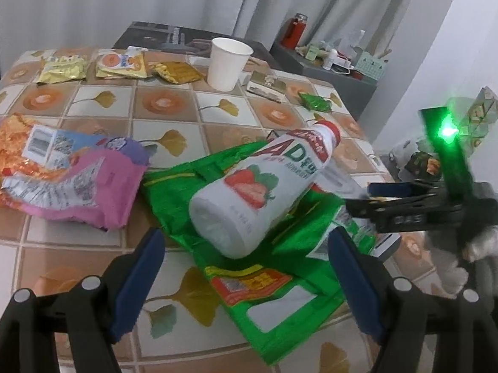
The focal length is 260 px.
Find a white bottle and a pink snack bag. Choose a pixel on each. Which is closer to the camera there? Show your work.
White bottle: pixel (255, 194), depth ≈ 19.7 cm
Pink snack bag: pixel (52, 173), depth ≈ 22.4 cm
Depths: 19.7 < 22.4
Closer to the camera: white bottle
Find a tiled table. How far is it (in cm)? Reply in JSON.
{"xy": [167, 101], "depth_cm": 38.5}
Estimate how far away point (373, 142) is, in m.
1.47
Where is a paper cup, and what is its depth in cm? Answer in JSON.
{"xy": [228, 66], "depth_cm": 42.4}
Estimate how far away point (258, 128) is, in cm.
40.3
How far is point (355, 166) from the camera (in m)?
0.41
